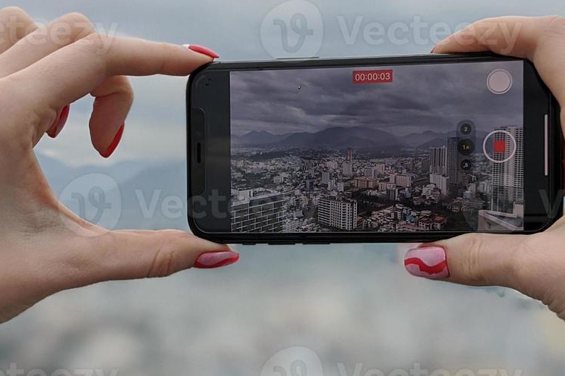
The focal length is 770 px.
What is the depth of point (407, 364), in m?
0.44
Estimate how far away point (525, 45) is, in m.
0.29
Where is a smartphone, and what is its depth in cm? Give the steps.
Location: (371, 148)
Endpoints: (190, 151), (559, 145)
Apparent size = √((559 − 190)² + (151 − 145)²) = 369 px
Actual size ≈ 14.6 cm
Depth = focal length × actual size / apparent size = 770 × 14.6 / 369 = 30.5 cm
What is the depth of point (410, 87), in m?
0.30
